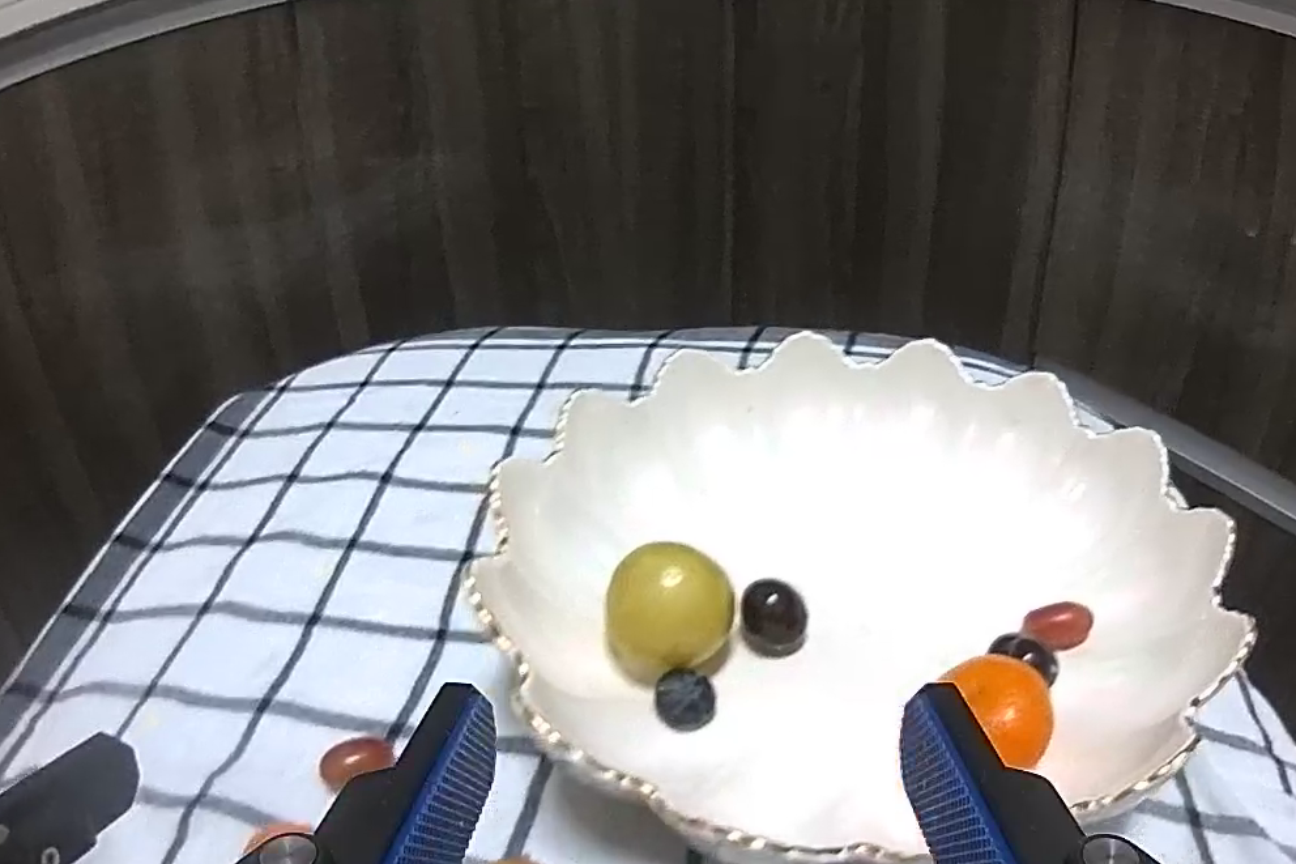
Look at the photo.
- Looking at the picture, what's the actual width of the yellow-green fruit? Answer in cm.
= 4.5
